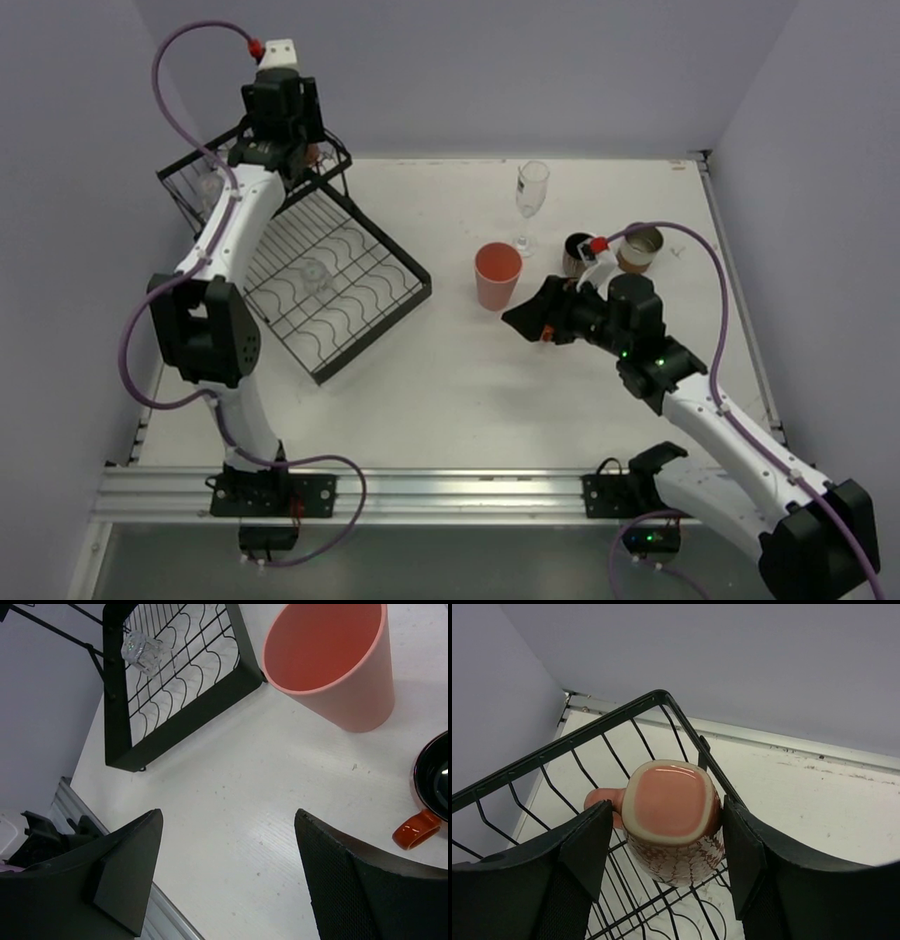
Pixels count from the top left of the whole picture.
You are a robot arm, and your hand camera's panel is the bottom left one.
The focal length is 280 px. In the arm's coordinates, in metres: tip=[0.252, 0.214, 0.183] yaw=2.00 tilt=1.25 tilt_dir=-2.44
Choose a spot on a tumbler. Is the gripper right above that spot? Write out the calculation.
Tumbler: at (336, 667)
Where the gripper would land: (334, 830)
Gap right in the picture ~ 0.034 m
Gap up in the picture ~ 0.148 m
Picture right, in the arm's axes = (cos(yaw), sin(yaw)) = (cos(2.00), sin(2.00)) = (-0.416, 0.909)
Picture up, in the arm's axes = (-sin(yaw), cos(yaw)) = (-0.909, -0.416)
Move = gap right * picture right + gap up * picture up = 0.034 * (-0.416, 0.909) + 0.148 * (-0.909, -0.416) = (-0.149, -0.031) m
Goal = tip + move = (0.252, 0.214) + (-0.149, -0.031) = (0.103, 0.183) m
Distance to move = sqrt((-0.149)**2 + (-0.031)**2) = 0.152 m
Lined up (within 0.02 m)? 0.152 >= 0.02, so no
